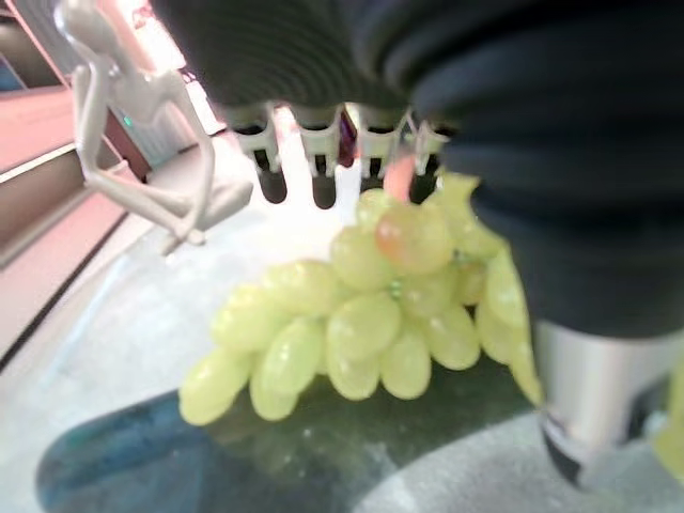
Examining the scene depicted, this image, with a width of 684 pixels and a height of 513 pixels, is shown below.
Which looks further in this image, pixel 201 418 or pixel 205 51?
pixel 201 418

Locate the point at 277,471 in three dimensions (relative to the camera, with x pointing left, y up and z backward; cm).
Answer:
(2.5, -7.0, -11.8)

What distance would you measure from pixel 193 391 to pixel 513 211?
140 millimetres

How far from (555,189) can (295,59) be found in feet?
0.186

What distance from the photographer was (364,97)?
0.080 m

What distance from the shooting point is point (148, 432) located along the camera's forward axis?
0.509ft

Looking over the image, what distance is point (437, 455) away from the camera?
0.103 metres

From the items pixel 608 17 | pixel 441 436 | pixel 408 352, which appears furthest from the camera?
pixel 408 352

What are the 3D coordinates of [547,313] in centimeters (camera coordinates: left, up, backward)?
(-3.5, -0.7, -5.9)

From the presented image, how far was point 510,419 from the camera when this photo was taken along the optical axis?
10.5cm

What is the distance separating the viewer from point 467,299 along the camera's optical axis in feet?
0.495

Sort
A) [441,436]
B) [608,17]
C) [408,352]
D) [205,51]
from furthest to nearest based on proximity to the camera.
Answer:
[408,352], [441,436], [205,51], [608,17]

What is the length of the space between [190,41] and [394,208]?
74 mm

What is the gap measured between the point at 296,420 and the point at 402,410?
4.4 centimetres

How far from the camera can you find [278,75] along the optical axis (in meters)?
0.073

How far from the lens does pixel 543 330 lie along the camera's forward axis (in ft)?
0.203

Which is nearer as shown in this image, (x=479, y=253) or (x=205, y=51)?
(x=205, y=51)

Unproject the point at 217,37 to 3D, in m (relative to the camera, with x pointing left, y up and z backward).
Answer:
(0.025, 0.046, -0.063)

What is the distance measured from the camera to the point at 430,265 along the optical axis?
123mm

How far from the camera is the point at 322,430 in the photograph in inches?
4.91

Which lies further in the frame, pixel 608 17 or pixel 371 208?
pixel 371 208

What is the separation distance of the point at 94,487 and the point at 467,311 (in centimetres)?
18.4
